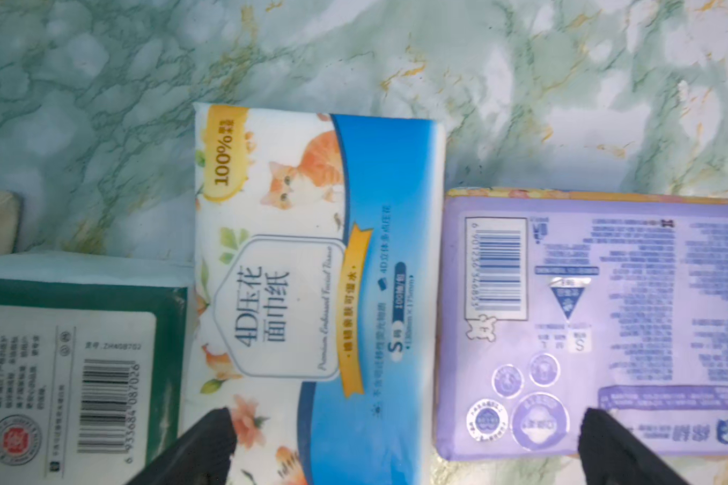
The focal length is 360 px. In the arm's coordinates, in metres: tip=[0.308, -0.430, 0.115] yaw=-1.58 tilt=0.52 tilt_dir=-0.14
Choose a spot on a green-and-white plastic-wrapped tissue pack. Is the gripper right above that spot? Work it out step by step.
Green-and-white plastic-wrapped tissue pack: pixel (57, 380)
Going straight down, the gripper lands at: (391, 373)
Gap right in the picture ≈ -0.122 m
Gap up in the picture ≈ 0.000 m
Picture right, in the arm's axes = (cos(yaw), sin(yaw)) = (cos(-1.58), sin(-1.58)) = (-0.009, -1.000)
Picture up, in the arm's axes = (-sin(yaw), cos(yaw)) = (1.000, -0.009)
Move = gap right × picture right + gap up × picture up = -0.122 × (-0.009, -1.000) + 0.000 × (1.000, -0.009) = (0.001, 0.122) m
Target = tip + move = (0.308, -0.430) + (0.001, 0.122) = (0.309, -0.308) m
Distance to move = √(0.001² + 0.122²) = 0.122 m
Lined up (within 0.02 m)? 0.122 ≥ 0.02, so no
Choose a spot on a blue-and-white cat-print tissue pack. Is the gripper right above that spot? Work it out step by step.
Blue-and-white cat-print tissue pack: pixel (318, 302)
Going straight down, the gripper lands at: (391, 373)
Gap right in the picture ≈ -0.026 m
Gap up in the picture ≈ 0.026 m
Picture right, in the arm's axes = (cos(yaw), sin(yaw)) = (cos(-1.58), sin(-1.58)) = (-0.009, -1.000)
Picture up, in the arm's axes = (-sin(yaw), cos(yaw)) = (1.000, -0.009)
Move = gap right × picture right + gap up × picture up = -0.026 × (-0.009, -1.000) + 0.026 × (1.000, -0.009) = (0.026, 0.026) m
Target = tip + move = (0.308, -0.430) + (0.026, 0.026) = (0.334, -0.404) m
Distance to move = √(0.026² + 0.026²) = 0.037 m
Lined up (within 0.02 m)? 0.037 ≥ 0.02, so no
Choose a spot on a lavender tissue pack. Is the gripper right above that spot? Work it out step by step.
Lavender tissue pack: pixel (603, 323)
Going straight down, the gripper lands at: (391, 373)
Gap right in the picture ≈ 0.083 m
Gap up in the picture ≈ 0.016 m
Picture right, in the arm's axes = (cos(yaw), sin(yaw)) = (cos(-1.58), sin(-1.58)) = (-0.009, -1.000)
Picture up, in the arm's axes = (-sin(yaw), cos(yaw)) = (1.000, -0.009)
Move = gap right × picture right + gap up × picture up = 0.083 × (-0.009, -1.000) + 0.016 × (1.000, -0.009) = (0.015, -0.083) m
Target = tip + move = (0.308, -0.430) + (0.015, -0.083) = (0.323, -0.513) m
Distance to move = √(0.015² + (-0.083)²) = 0.084 m
Lined up (within 0.02 m)? 0.084 ≥ 0.02, so no
